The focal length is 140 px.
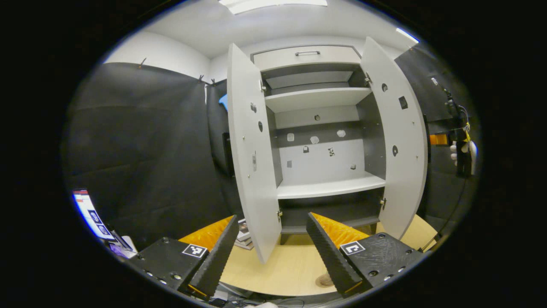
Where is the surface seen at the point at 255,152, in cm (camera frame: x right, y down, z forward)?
(-4.7, -1.1, 35.9)

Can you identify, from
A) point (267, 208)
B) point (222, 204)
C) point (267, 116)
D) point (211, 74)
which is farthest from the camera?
point (211, 74)

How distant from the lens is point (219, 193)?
1091mm

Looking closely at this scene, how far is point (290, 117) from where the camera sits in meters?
0.743

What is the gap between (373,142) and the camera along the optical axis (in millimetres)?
518

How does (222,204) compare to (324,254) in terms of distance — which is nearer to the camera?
(324,254)

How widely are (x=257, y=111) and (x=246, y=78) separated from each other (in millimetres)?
126

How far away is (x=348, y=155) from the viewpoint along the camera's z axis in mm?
692

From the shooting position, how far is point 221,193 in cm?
110.8

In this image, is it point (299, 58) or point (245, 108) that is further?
point (299, 58)

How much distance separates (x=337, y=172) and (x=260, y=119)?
1.844 ft

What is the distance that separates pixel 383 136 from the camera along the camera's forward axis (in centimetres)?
40.3

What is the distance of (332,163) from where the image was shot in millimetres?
720

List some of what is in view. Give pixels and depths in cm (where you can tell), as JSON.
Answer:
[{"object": "cabinet doors", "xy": [252, 171], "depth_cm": 32.9}, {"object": "desk", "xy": [282, 269]}]

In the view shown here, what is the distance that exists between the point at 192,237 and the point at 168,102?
100.0cm

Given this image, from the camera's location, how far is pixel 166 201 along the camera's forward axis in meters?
0.636

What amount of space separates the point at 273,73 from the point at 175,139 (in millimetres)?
765

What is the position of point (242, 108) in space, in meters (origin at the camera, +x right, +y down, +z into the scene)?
(-0.073, -0.131, 0.307)
